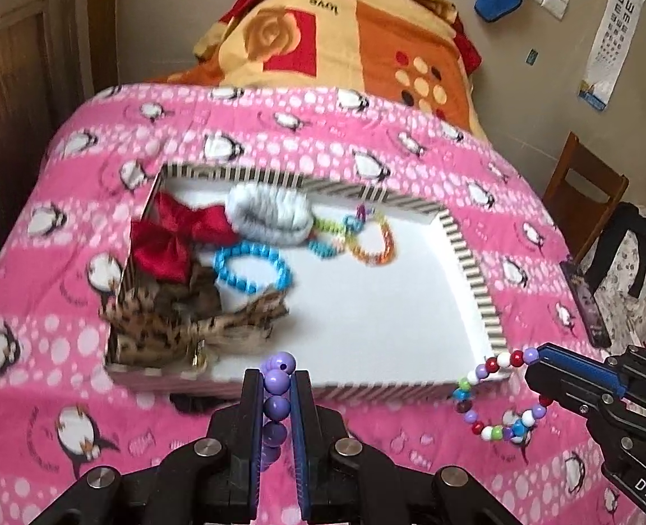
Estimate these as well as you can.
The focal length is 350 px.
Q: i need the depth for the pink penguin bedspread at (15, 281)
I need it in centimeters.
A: 21.6
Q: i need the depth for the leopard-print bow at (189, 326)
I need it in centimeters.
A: 23.2
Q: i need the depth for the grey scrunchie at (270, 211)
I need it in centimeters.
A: 30.7
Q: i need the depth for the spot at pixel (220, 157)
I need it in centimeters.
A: 39.4
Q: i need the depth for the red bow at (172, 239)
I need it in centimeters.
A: 26.4
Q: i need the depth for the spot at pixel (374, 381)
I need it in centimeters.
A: 27.0
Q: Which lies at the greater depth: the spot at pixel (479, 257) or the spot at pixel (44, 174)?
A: spot at pixel (479, 257)
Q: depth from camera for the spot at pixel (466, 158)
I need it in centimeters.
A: 54.8
